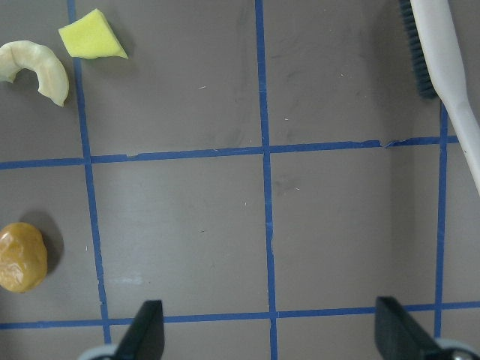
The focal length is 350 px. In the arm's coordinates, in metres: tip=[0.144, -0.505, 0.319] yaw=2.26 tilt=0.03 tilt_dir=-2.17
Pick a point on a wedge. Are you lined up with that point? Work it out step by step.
Wedge: pixel (92, 44)
Going straight down, the gripper lands at: (254, 205)
Offset right in the image ≈ -0.199 m
Offset up in the image ≈ 0.213 m
Image right, in the arm's axes = (cos(yaw), sin(yaw)) = (cos(2.26), sin(2.26)) = (-0.636, 0.772)
Image up, in the arm's axes = (-sin(yaw), cos(yaw)) = (-0.772, -0.636)
Move = offset right × image right + offset up × image up = -0.199 × (-0.636, 0.772) + 0.213 × (-0.772, -0.636) = (-0.038, -0.289) m
Goal = tip + move = (0.144, -0.505) + (-0.038, -0.289) = (0.106, -0.794) m
Distance to move = √((-0.038)² + (-0.289)²) = 0.291 m
Lined up (within 0.02 m)? 0.291 ≥ 0.02, so no
